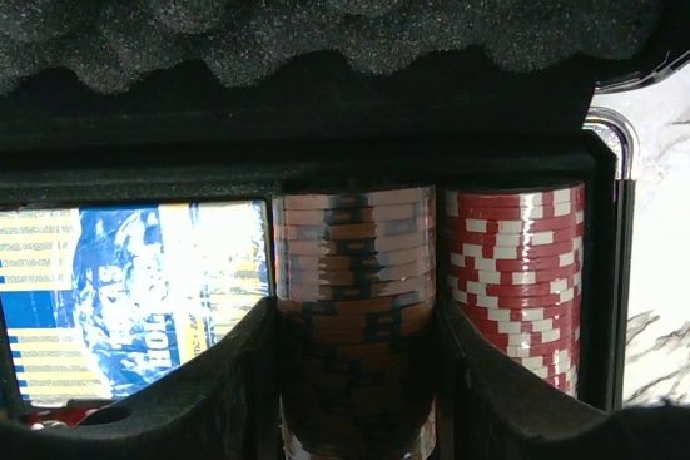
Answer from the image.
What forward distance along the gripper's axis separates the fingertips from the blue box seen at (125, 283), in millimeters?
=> about 17 millimeters
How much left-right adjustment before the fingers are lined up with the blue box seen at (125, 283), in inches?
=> left 3.0 inches
